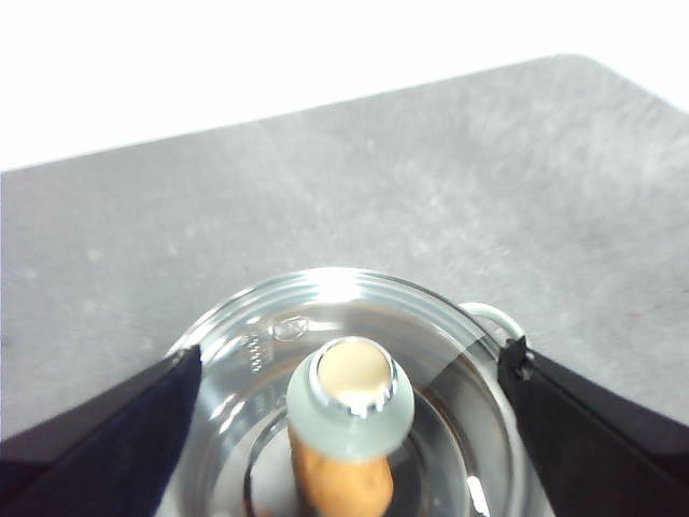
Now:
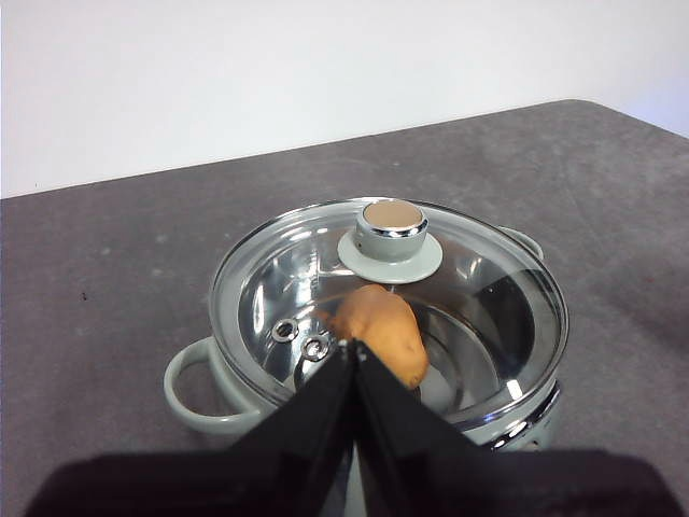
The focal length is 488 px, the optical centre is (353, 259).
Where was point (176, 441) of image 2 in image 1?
out of view
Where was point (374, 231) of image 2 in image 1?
[331, 403]
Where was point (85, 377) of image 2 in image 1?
hidden
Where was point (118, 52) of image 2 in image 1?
[27, 17]
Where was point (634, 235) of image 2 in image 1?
[624, 252]
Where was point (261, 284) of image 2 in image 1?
hidden
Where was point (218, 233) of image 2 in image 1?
[162, 246]
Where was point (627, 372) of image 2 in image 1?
hidden
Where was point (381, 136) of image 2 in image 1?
[355, 101]
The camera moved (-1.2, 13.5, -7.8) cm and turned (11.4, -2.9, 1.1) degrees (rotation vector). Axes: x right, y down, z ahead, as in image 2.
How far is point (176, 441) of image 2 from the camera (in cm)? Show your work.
Match in image 1: out of view, so can't triangulate
Depth ≈ 39.2 cm
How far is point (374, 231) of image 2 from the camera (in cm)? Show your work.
Match in image 1: (331, 403)
Lens distortion: small
With the camera's turn undone = (331, 403) rotated by (-11.4, 2.9, -1.1) degrees = (359, 517)
Parallax in y = 517 − 231 = 286 px
Pixels from centre = 517 − 259 = 258 px
Depth = (focal length × move down − pixels from centre × move ahead) / parallax = (488 × 13.5 − 258 × (-7.8)) / 286 = (6588 − (-2012.4)) / 286 = 8600.4 / 286 = 30.1 cm
